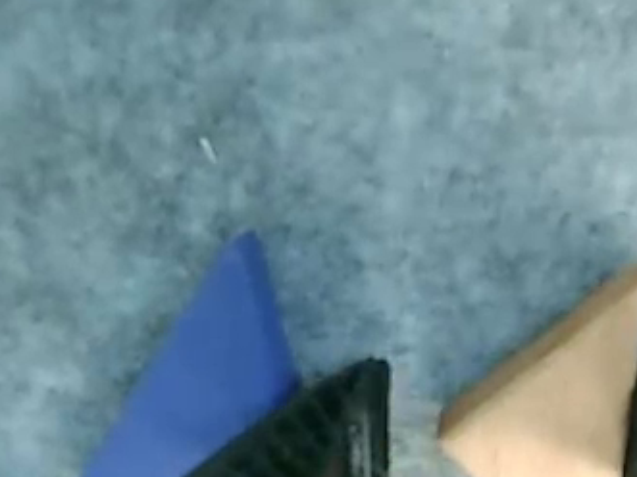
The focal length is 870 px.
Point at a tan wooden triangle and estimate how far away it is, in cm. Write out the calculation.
Position in the image: (551, 420)
Edges: (449, 407), (627, 432)
Apparent size = sqrt((627 - 449)^2 + (432 - 407)^2) = 180 px
True size ≈ 2.4 cm
Depth = focal length * true size / apparent size = 870 * 2.4 / 180 = 11.6 cm
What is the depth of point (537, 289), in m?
0.12
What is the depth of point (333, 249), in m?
0.11
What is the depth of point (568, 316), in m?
0.12
